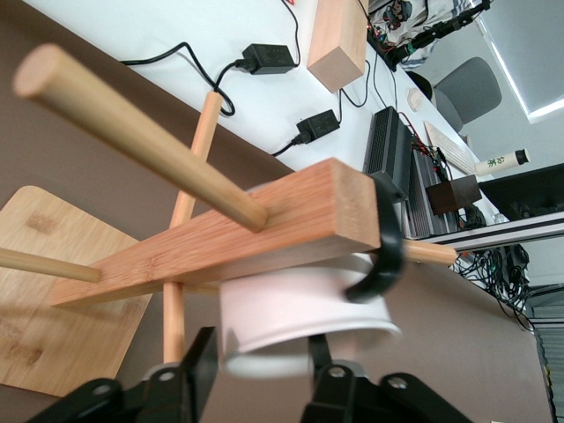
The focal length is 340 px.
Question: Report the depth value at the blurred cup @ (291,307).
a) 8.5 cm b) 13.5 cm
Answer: b

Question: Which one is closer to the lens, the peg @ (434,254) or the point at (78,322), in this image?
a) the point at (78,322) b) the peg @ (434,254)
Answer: b

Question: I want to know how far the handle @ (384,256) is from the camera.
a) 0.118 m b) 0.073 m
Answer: a

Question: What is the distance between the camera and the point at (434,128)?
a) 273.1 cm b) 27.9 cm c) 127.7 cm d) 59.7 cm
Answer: c

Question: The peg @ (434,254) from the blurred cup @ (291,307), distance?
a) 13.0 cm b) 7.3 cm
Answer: b

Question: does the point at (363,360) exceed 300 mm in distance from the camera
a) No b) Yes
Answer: b

